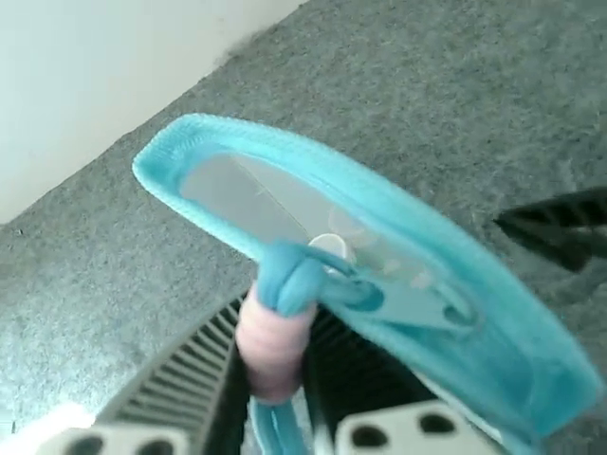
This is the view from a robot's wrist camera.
- How far away does the point at (x=452, y=174) sit from the point where this was shot?
- Close to 29.8 centimetres.
- How far away does the point at (x=211, y=270) sit from the point where this was shot?
- Close to 35.4 centimetres.
- How far away does the point at (x=433, y=86) sit from the point where this was shot?
- Close to 32.3 centimetres.
- How far away does the point at (x=494, y=136) sit from the point where this was shot?
- Close to 29.6 centimetres.
- How far away does the point at (x=412, y=78) sit from the point where this was shot?
- Close to 33.2 centimetres.
- How far away does the point at (x=170, y=22) sit from the point where this was shot?
- Close to 39.1 centimetres.
- In three-dimensional space, how far apart are the point at (x=494, y=136) and the point at (x=127, y=173)?
- About 32.6 centimetres apart.
